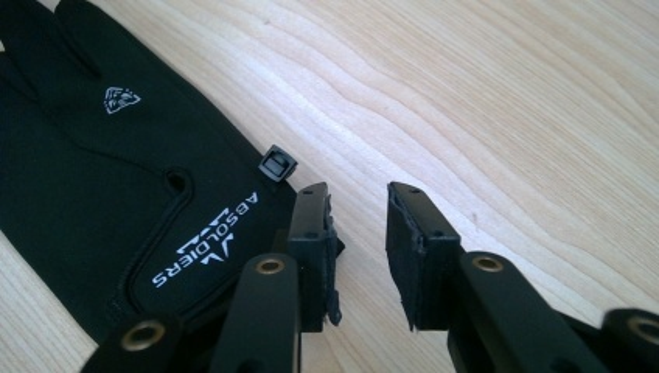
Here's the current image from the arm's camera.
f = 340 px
The distance from the camera to the black glove @ (115, 185) comes out to 15 centimeters.
Relative to the camera, the spot at pixel (583, 66) is deeper than the spot at pixel (244, 139) by 4 centimeters.
Measured from the camera, the spot at pixel (19, 238) is 15 centimeters away.
